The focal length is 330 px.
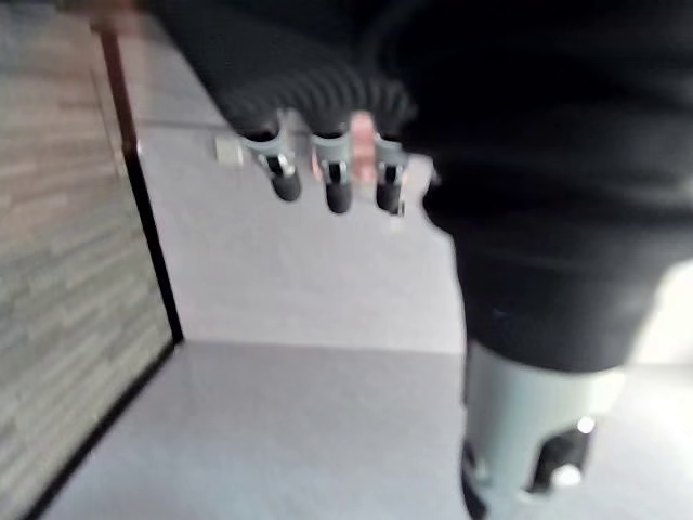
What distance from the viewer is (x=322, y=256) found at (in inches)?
50.17

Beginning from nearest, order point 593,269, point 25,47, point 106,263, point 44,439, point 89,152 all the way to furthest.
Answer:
point 593,269 → point 25,47 → point 44,439 → point 89,152 → point 106,263

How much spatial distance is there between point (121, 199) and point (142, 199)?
66 mm

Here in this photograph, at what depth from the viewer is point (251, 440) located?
104.6 cm

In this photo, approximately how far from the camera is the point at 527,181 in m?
0.049

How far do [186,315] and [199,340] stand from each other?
138 millimetres

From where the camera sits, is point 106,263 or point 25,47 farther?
point 106,263

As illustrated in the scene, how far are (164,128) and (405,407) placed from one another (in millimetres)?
1253

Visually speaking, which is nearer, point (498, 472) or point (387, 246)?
point (498, 472)

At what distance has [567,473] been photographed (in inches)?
2.40

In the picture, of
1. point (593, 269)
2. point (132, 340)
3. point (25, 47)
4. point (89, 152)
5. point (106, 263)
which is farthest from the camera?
point (132, 340)

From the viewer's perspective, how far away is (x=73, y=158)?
926 mm

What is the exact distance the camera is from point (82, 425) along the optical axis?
100.7 cm

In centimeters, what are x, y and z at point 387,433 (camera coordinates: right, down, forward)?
(10.5, 55.2, 107.8)

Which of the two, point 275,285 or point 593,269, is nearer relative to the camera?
point 593,269

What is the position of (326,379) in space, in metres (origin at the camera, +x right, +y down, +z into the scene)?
(-0.114, 0.444, 1.287)

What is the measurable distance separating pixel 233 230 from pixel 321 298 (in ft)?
1.427

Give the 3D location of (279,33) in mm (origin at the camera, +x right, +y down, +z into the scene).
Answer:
(-15, -48, 67)

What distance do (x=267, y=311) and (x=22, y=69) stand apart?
1.001 meters

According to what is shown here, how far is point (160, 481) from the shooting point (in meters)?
0.919

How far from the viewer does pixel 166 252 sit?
1.270 metres

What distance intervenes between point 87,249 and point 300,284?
0.691m

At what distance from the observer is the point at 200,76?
81mm
